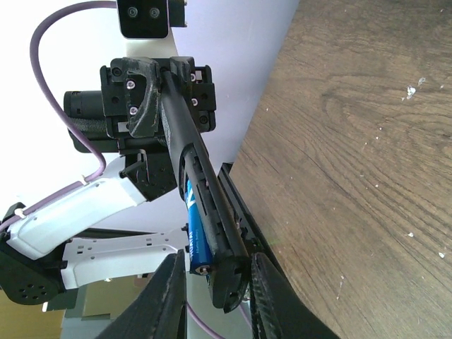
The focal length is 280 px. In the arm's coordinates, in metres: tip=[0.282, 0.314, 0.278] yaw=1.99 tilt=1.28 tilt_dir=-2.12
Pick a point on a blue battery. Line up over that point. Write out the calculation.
Blue battery: at (200, 251)
Going straight down, the gripper lands: right of the image
Error right in the image ≈ -0.007 m
Error up in the image ≈ 0.006 m
Image right, in the arm's axes = (cos(yaw), sin(yaw)) = (cos(1.99), sin(1.99)) = (-0.407, 0.913)
Image up, in the arm's axes = (-sin(yaw), cos(yaw)) = (-0.913, -0.407)
Move = error right × image right + error up × image up = -0.007 × (-0.407, 0.913) + 0.006 × (-0.913, -0.407) = (-0.003, -0.009) m
New position = tip + move = (0.282, 0.314) + (-0.003, -0.009) = (0.279, 0.305) m
Distance to move = √((-0.003)² + (-0.009)²) = 0.009 m
Lined up before moving (within 0.02 m)? 0.009 < 0.02, so yes
